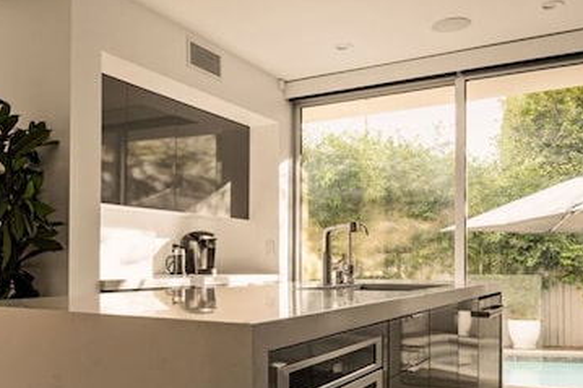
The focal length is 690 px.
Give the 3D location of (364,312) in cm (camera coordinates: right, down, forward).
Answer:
(20, 33, 194)

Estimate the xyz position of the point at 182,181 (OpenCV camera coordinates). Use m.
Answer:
(-0.77, -0.09, 4.80)

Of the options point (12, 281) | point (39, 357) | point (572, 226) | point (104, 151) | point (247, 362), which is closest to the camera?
point (247, 362)

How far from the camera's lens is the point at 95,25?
11.7 ft

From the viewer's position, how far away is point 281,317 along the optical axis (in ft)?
4.97

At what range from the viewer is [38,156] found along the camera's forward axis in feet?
11.2

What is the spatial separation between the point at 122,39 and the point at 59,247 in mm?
1275

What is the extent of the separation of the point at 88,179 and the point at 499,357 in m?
2.34

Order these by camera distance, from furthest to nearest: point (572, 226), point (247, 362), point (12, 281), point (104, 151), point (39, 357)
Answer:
point (572, 226) > point (104, 151) > point (12, 281) > point (39, 357) > point (247, 362)

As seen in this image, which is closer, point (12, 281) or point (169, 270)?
point (12, 281)

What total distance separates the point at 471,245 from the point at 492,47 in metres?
1.42

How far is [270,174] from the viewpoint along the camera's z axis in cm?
578

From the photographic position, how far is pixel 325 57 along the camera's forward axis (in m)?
5.16

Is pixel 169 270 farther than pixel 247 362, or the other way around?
pixel 169 270

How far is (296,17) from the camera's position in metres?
4.25

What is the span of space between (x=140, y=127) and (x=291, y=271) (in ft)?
6.99

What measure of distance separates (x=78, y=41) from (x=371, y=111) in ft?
9.29

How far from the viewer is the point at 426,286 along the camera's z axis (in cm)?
366

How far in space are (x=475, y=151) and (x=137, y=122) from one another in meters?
2.47

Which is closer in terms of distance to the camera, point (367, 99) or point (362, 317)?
point (362, 317)

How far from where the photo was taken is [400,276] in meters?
5.40

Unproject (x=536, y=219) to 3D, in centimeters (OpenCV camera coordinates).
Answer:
(165, 17, 482)

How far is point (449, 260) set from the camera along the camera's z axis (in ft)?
17.1
